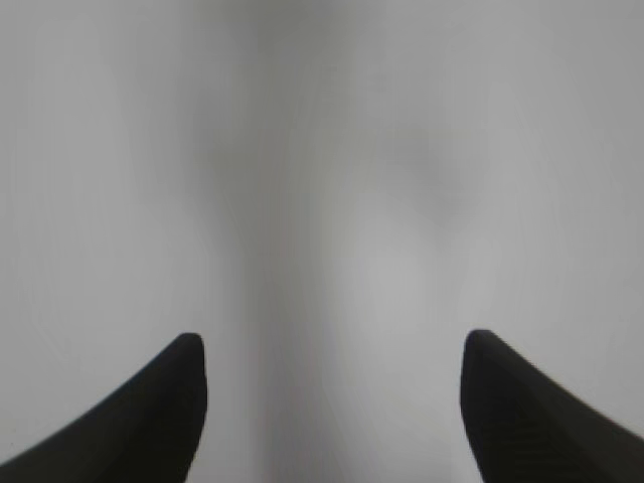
How far back from the lens is the point at (139, 30)?
0.244 m
Give the depth of the point at (39, 361) relative to the camera.
0.282 m
Farther one, the point at (51, 262) or the point at (67, 462)?
the point at (51, 262)
distance from camera to the point at (35, 135)?
0.263 m
